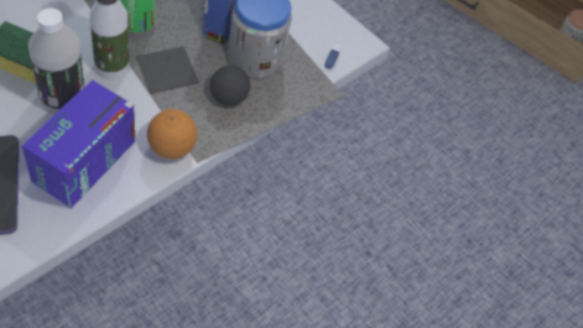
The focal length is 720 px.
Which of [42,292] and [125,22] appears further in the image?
[42,292]

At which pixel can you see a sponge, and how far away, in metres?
(10,51), 0.963 metres

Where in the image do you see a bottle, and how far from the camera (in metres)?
(56, 61), 0.871 metres

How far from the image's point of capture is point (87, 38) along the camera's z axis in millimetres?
1045

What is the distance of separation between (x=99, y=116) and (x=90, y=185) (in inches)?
3.60

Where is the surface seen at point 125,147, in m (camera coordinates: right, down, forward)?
(-0.220, -0.021, 0.935)

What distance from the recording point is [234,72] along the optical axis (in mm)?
975

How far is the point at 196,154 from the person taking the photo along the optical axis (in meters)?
0.96

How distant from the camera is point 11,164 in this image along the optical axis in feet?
2.94

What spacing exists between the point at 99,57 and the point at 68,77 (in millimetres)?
81

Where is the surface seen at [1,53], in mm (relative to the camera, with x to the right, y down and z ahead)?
(-401, -153, 958)

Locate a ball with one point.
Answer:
[229, 86]

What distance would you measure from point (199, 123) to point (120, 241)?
2.606ft

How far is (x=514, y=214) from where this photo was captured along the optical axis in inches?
75.46

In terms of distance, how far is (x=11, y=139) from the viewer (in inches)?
36.08

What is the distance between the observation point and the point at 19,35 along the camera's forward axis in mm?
981

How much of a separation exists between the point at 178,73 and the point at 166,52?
1.75 inches

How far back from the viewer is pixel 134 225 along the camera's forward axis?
1.72m
